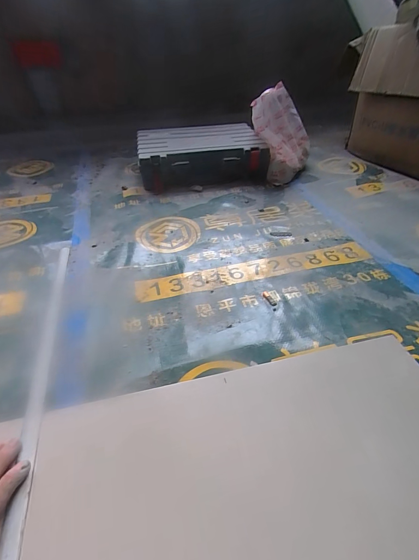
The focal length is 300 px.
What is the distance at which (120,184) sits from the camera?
3.418ft

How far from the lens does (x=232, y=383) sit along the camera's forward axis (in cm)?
42.5

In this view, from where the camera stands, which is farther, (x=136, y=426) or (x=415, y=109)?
(x=415, y=109)

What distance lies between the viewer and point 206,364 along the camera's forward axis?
1.652ft

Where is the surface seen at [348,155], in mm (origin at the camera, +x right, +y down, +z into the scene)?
(548, -489, 1206)

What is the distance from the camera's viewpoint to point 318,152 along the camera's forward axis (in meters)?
1.264

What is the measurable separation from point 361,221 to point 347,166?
0.404 meters

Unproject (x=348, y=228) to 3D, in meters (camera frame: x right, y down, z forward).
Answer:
(0.369, -0.138, 0.816)

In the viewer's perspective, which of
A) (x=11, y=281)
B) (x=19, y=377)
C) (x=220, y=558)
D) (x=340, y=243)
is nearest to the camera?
(x=220, y=558)

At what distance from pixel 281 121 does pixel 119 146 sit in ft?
2.425

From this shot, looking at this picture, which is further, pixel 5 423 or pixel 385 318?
pixel 385 318

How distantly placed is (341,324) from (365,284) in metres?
0.136

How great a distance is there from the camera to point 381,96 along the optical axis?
3.407ft

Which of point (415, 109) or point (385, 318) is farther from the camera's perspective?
point (415, 109)

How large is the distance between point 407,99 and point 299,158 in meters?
0.361

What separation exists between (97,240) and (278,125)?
2.514ft

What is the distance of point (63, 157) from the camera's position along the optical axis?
4.322 feet

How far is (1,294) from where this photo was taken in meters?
0.637

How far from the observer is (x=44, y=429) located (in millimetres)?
368

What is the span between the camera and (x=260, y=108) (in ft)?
3.025

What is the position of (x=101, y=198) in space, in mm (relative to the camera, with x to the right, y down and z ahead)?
(-348, -261, 970)

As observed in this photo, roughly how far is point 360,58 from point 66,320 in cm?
130.2

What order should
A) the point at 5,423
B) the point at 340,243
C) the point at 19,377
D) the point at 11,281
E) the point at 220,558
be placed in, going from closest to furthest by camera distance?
the point at 220,558 → the point at 5,423 → the point at 19,377 → the point at 11,281 → the point at 340,243
